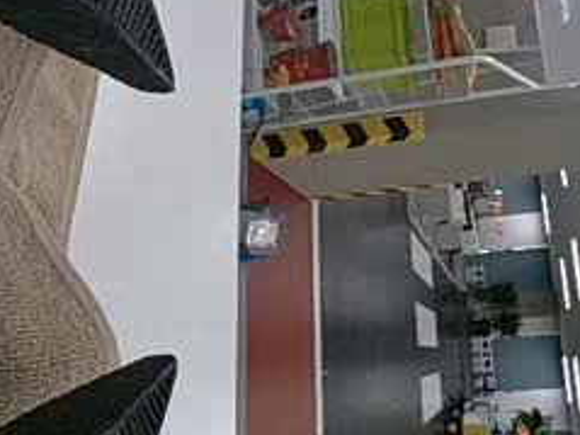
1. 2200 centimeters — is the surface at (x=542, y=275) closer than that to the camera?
Yes.
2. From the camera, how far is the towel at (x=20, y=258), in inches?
Roughly 8.7 inches.
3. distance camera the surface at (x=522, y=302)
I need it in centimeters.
Roughly 955.9 centimeters.
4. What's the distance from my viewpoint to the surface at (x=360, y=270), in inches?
Roughly 167.4 inches.
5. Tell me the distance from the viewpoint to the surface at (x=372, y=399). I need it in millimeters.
Roughly 4122 millimeters.
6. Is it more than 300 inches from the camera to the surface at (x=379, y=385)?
No.
